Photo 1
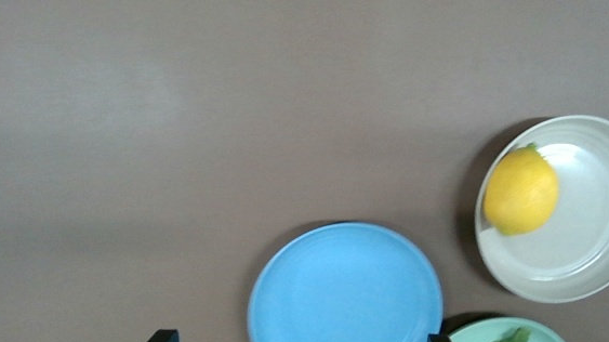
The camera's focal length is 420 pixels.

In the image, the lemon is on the right.
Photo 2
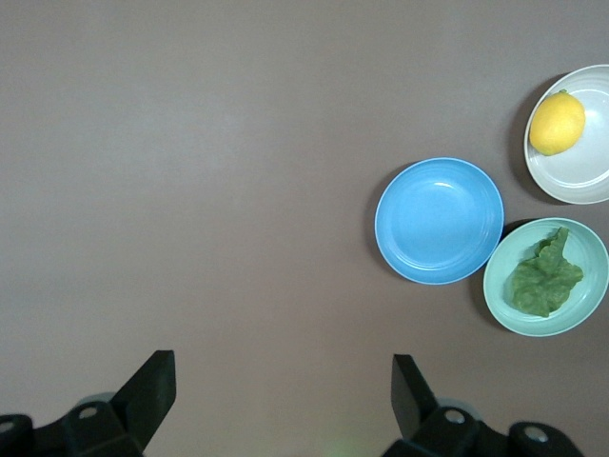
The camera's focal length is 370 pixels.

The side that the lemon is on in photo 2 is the right.
